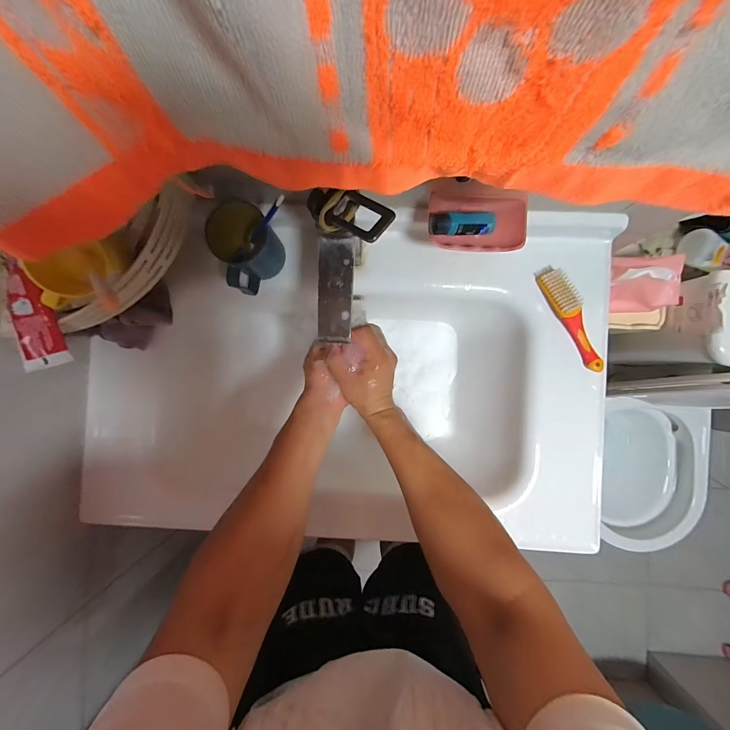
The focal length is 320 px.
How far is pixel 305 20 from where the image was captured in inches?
3.91

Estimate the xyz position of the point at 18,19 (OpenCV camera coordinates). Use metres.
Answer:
(-0.114, -0.114, 0.105)

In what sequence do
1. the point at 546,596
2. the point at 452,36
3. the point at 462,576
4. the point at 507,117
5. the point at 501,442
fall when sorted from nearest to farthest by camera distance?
the point at 452,36 → the point at 507,117 → the point at 546,596 → the point at 462,576 → the point at 501,442

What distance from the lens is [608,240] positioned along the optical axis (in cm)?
48.1

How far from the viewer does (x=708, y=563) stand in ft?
4.409

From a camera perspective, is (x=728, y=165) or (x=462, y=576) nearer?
(x=728, y=165)

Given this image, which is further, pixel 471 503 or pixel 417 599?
pixel 417 599

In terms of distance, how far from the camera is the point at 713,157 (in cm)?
14.8

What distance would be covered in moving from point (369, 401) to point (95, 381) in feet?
1.462

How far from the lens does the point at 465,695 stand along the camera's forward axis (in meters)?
0.279

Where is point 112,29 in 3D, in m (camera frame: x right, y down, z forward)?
(-0.086, -0.114, 0.107)

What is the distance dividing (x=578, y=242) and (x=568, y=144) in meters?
0.444

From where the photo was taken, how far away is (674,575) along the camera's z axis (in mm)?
1346

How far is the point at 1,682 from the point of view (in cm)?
40.6

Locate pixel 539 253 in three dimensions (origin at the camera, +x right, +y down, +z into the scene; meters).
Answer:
(0.299, -0.191, 0.544)

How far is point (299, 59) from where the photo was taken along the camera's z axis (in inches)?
4.27

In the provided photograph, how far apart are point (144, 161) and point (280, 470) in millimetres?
305

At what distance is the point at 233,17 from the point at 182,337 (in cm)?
51.9

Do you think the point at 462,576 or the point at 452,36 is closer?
the point at 452,36

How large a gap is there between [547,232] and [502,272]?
9.2cm

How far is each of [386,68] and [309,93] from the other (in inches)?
1.17

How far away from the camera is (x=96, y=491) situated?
49.7cm

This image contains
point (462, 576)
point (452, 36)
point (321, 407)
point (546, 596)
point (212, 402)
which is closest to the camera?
point (452, 36)
